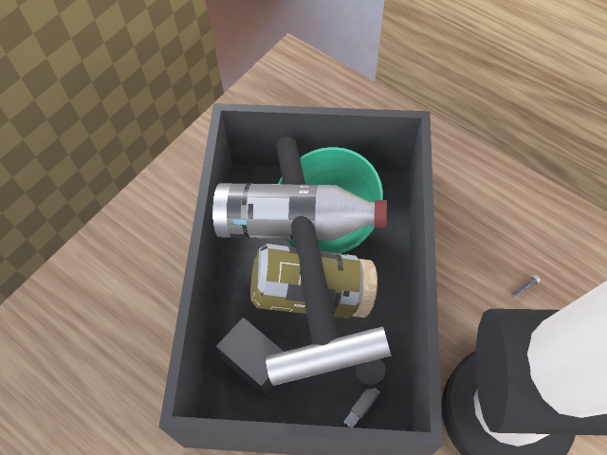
**Which of point (399, 202) and the block seen at (248, 354) is at the front, depth-wise?**
The nearer one is the block seen at (248, 354).

**Would you say the bottle seen at (289, 204) is behind point (591, 98), depth-wise, from the camera's view?**
No.

**depth of the plug seen at (361, 407)
In inches, please. No need to be exact.**
Around 27 inches.

**Is point (356, 191) out past 10 inches from the camera?**
Yes.

